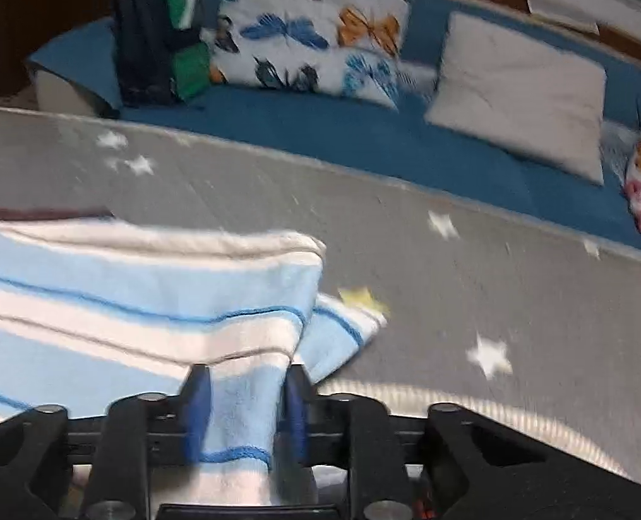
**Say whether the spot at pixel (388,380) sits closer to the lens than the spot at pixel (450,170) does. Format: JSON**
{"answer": true}

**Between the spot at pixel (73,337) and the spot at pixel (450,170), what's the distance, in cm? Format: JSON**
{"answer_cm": 108.9}

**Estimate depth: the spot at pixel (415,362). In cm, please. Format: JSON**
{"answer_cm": 21.9}

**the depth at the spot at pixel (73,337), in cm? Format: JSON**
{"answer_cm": 18.3}

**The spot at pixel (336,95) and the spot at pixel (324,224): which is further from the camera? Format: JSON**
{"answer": "spot at pixel (336,95)"}

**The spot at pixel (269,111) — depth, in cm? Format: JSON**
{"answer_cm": 122.4}

